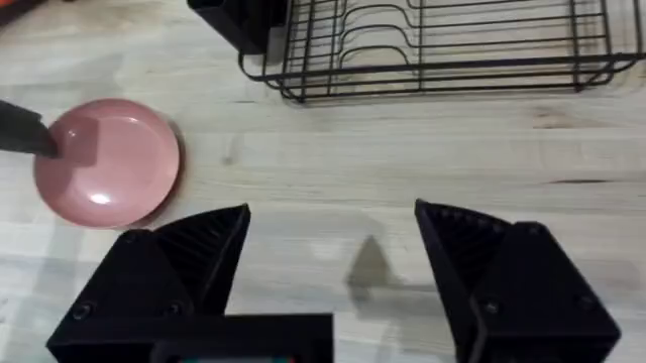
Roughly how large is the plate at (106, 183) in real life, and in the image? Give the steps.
Real span ≈ 20.2 cm
Edges: (34, 163), (179, 163)
Apparent span = 179 − 34 = 145 px
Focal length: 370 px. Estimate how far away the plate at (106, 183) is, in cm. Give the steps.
Depth = focal length × real span / apparent span = 370 × 20.2 / 145 = 51.5 cm
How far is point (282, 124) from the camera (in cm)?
48.1
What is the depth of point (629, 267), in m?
0.351
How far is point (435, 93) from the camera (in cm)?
44.0
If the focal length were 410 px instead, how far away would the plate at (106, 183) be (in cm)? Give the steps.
Depth = focal length × real span / apparent span = 410 × 20.2 / 145 = 57.1 cm
